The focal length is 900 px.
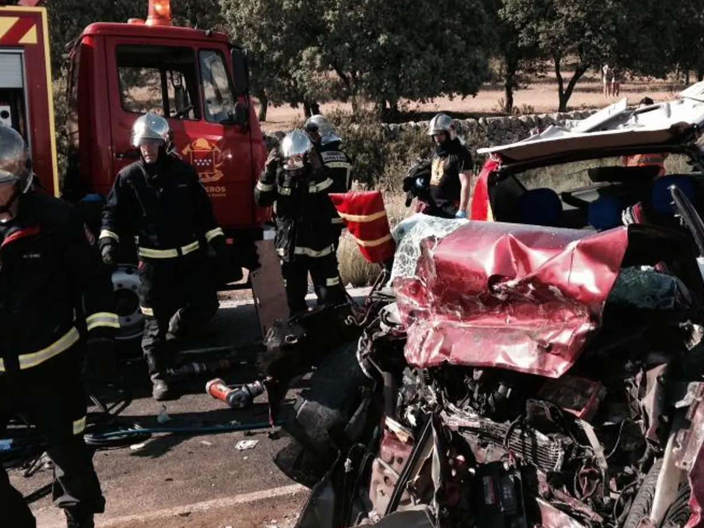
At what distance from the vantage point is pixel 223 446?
17.2 feet

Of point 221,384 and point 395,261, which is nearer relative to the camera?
point 395,261

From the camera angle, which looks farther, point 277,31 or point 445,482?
point 277,31

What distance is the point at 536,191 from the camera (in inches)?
194

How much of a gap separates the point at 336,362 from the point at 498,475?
0.92m

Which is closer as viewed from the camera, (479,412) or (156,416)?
(479,412)

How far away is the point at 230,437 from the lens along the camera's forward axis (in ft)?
17.6

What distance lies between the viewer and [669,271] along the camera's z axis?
9.56ft

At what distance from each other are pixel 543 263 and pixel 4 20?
16.9ft

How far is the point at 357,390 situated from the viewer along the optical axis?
137 inches

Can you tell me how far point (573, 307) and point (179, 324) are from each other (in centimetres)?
417

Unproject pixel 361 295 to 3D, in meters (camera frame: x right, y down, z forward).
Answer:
(0.09, 0.30, 8.71)

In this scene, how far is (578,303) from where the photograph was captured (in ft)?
8.80

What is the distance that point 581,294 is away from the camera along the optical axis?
2661 mm

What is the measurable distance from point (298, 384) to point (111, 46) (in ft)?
9.82

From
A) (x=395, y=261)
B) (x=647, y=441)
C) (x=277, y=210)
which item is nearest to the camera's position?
(x=647, y=441)

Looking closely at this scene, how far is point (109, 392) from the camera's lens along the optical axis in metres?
6.32

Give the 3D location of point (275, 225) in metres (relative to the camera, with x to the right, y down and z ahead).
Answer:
(-0.60, -0.30, 7.13)

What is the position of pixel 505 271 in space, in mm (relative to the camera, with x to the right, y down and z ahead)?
(492, 23, 2865)

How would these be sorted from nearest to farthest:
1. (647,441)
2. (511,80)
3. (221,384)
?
(647,441) < (221,384) < (511,80)

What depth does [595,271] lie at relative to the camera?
2.66m

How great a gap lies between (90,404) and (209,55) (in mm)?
2927

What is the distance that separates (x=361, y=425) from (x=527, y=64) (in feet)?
117
